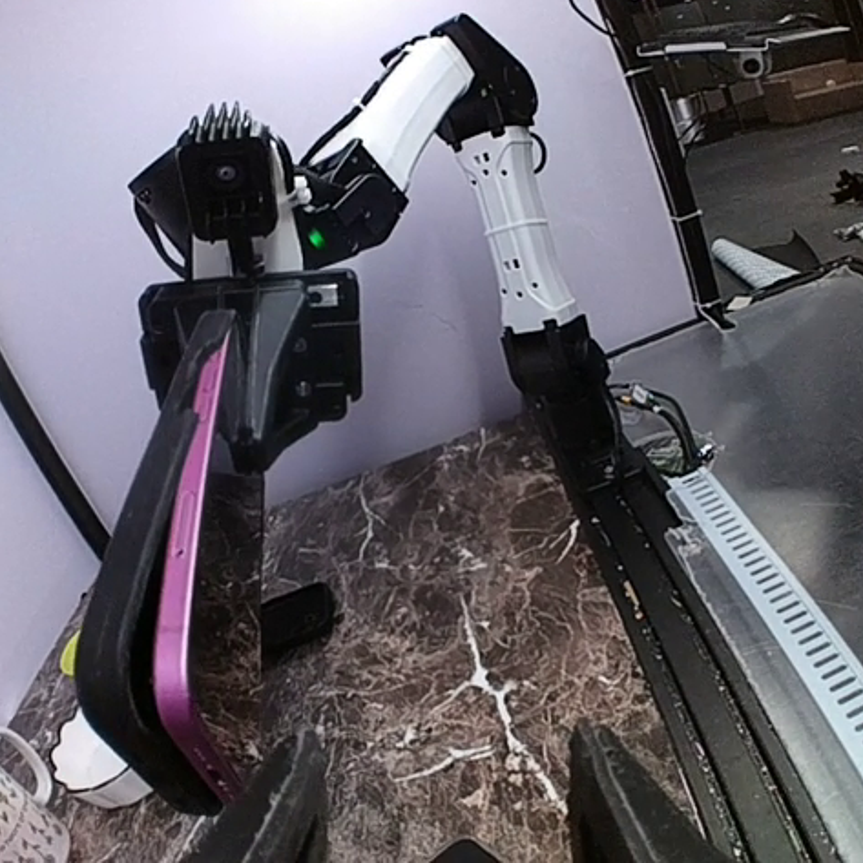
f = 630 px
Determine whether the pink phone at (x=190, y=571) must move left or right to become horizontally centred in the image.
Options: left | right
Answer:
right
Using the wrist camera's axes, express the position of the pink phone at (x=190, y=571) relative to the case at (x=134, y=599) as left/right, up/down and forward/back distances.
Answer:
0.3 inches to the right, 0.2 inches up, 0.4 inches forward
